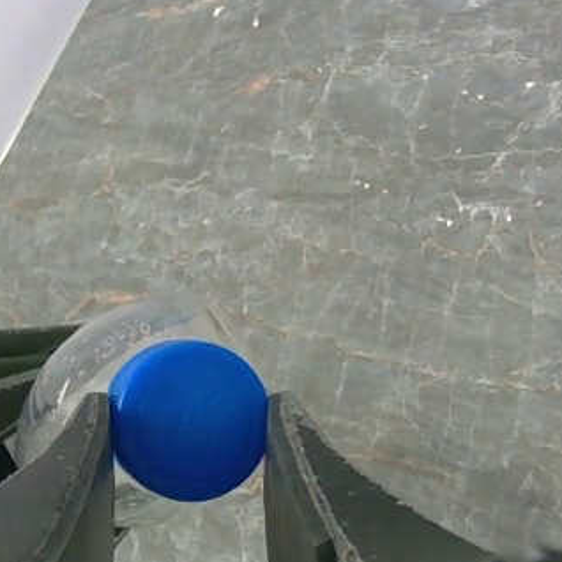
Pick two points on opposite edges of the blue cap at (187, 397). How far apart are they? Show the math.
Real span ≈ 3.0 cm
Opposite edges: (187, 340), (187, 501)
Apparent span = 501 - 340 = 161 px
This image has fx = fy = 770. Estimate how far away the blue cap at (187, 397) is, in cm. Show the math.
Distance = focal length · real span / apparent span = 770 · 3.0 / 161 = 14.3 cm
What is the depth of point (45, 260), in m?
0.627
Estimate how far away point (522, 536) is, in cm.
33.5
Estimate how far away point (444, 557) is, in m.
0.072
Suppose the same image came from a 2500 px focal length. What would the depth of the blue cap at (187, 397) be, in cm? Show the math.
Distance = focal length · real span / apparent span = 2500 · 3.0 / 161 = 46.6 cm
